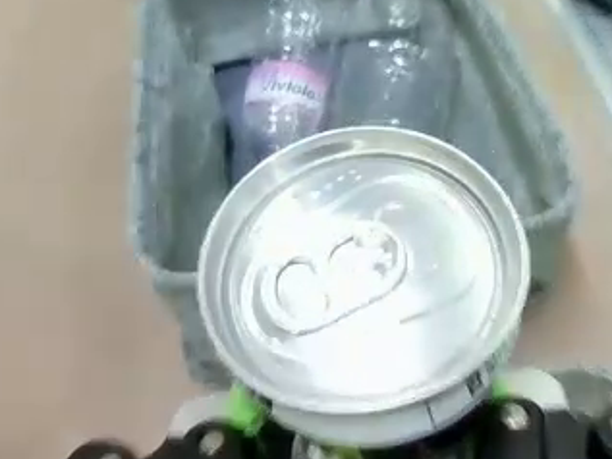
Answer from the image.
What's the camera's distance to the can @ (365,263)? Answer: about 11 cm
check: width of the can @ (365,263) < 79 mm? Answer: yes
